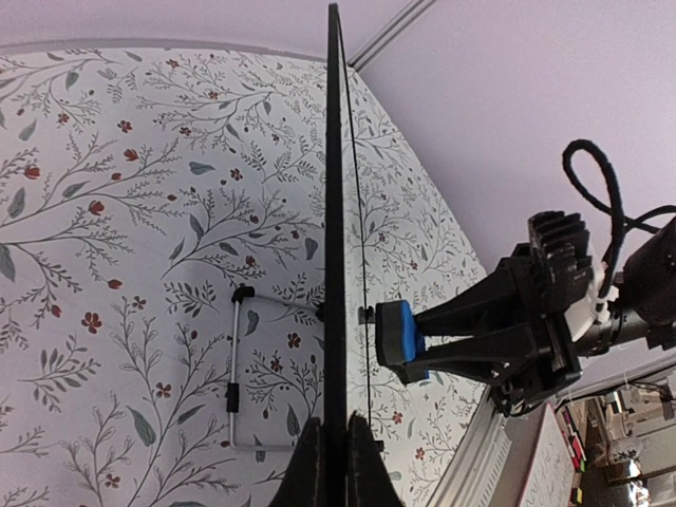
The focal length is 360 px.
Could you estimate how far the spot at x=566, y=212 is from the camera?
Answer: 65.1cm
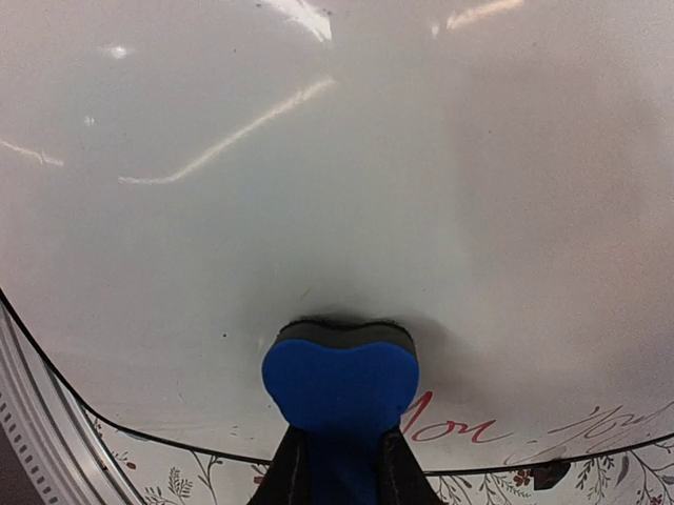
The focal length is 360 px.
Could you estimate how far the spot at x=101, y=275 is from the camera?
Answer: 10.1cm
